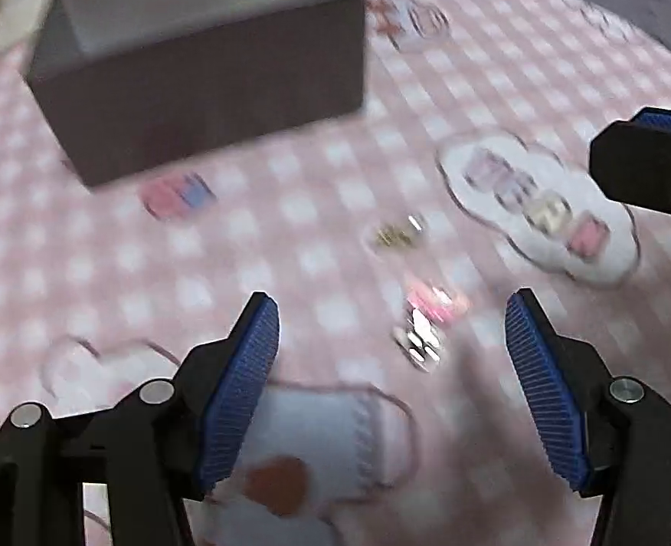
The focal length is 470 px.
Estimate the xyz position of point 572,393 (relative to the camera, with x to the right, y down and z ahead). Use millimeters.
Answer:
(43, 24, 79)

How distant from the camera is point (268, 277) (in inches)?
6.83

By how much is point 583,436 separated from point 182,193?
174 mm

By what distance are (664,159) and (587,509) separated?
4.41 inches

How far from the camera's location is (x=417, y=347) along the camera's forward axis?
15.8cm

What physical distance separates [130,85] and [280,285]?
94 mm

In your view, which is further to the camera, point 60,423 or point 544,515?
point 544,515

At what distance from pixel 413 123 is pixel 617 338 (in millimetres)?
130

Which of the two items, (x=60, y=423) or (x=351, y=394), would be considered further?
(x=351, y=394)

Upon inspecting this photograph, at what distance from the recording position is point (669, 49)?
56.0 cm

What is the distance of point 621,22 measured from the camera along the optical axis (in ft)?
0.84

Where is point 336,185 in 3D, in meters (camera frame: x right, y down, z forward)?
(0.000, -0.036, 0.193)

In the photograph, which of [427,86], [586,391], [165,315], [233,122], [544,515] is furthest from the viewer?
[427,86]

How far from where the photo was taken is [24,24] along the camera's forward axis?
2.797ft

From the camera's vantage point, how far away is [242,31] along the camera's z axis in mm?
154

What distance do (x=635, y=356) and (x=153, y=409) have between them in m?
0.16

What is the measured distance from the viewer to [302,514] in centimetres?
13.3

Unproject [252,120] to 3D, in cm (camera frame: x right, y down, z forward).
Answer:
(-3.7, -6.4, 19.4)

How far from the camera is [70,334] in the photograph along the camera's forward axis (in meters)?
0.16

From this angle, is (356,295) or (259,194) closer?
(356,295)

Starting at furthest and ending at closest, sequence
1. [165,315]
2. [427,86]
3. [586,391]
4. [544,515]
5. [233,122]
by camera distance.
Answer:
[427,86], [233,122], [165,315], [544,515], [586,391]

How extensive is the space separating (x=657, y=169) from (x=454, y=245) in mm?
97

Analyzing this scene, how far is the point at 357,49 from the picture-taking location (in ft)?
0.59
